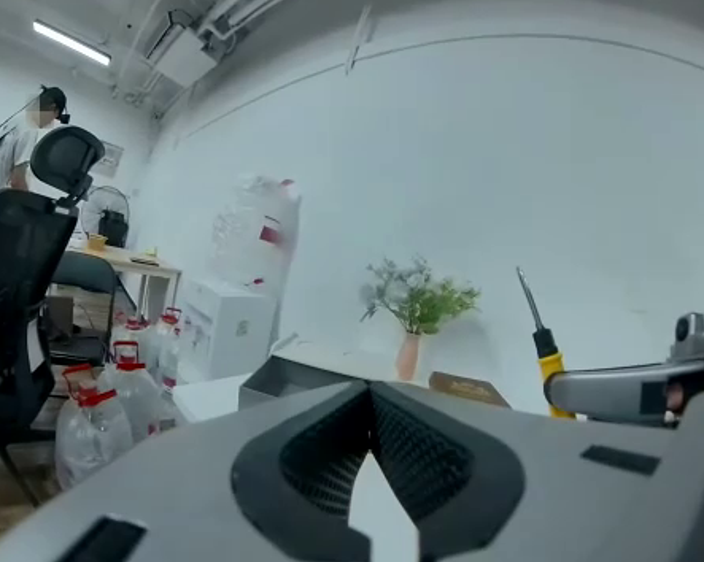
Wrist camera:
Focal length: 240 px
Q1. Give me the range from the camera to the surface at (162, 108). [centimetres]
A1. 297.0

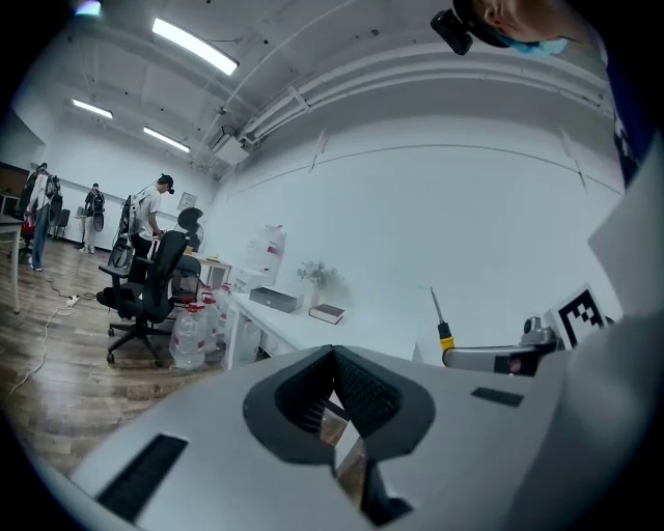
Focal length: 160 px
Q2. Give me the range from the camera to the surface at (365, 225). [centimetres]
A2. 111.6

